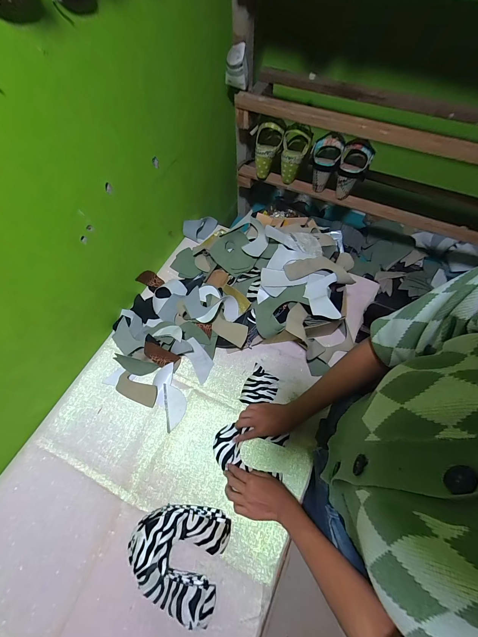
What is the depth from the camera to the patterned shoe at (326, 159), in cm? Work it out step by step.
Edges: (339, 135), (313, 190)
Actual size across the line of sight ~ 17.5 cm
Apparent size = sqrt((339 - 313)**2 + (190 - 135)**2) = 61 px
Focal length ~ 260 px
Distance = focal length * actual size / apparent size = 260 * 17.5 / 61 = 74.6 cm
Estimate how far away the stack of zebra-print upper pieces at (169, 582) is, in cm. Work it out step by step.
Edges: (188, 505), (188, 629)
Actual size across the line of sight ~ 23.5 cm
Apparent size = 629 - 505 = 124 px
Distance = focal length * actual size / apparent size = 260 * 23.5 / 124 = 49.3 cm
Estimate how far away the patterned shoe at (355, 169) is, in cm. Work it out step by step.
Edges: (365, 140), (337, 199)
Actual size across the line of sight ~ 18.5 cm
Apparent size = sqrt((365 - 337)**2 + (199 - 140)**2) = 65 px
Distance = focal length * actual size / apparent size = 260 * 18.5 / 65 = 74.0 cm
